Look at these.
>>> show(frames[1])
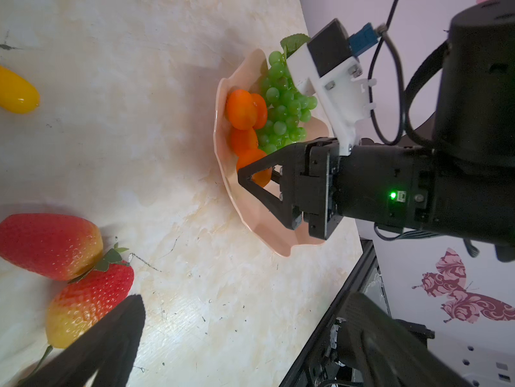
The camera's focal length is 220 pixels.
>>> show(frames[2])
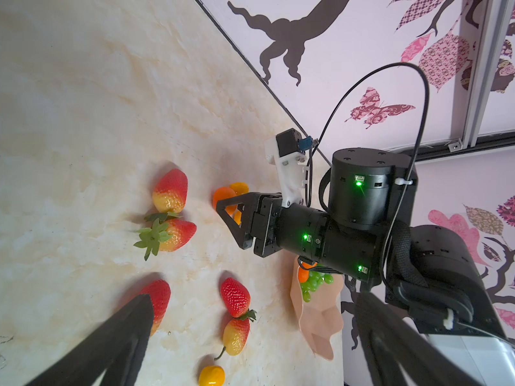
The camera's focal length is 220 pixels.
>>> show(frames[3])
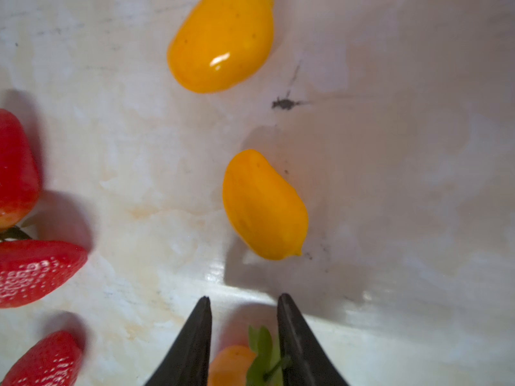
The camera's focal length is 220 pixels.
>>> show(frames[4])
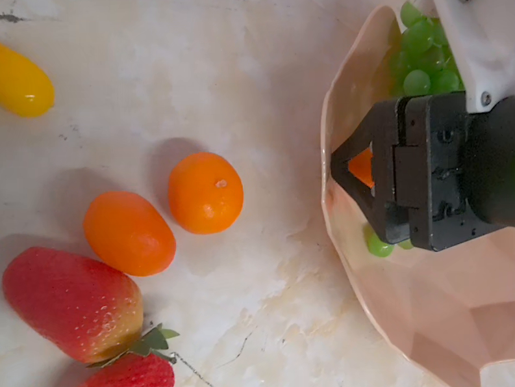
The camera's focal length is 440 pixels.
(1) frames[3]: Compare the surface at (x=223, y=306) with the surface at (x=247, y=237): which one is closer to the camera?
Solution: the surface at (x=247, y=237)
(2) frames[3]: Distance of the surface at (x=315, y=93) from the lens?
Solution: 80 mm
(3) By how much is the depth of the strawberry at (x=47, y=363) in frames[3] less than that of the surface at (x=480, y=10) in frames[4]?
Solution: 81 mm
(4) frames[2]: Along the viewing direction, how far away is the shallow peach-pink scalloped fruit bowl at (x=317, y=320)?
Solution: 535 mm
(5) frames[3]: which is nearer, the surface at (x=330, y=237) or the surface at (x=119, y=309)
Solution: the surface at (x=330, y=237)
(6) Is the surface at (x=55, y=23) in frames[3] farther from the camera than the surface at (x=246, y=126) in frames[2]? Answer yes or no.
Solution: no
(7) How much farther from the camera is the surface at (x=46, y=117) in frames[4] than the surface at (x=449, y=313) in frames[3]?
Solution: 145 mm
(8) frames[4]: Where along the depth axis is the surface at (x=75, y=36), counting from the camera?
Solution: 251 mm
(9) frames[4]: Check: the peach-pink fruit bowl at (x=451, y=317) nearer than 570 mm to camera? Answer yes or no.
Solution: yes
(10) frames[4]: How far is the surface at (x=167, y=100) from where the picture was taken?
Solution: 268 mm
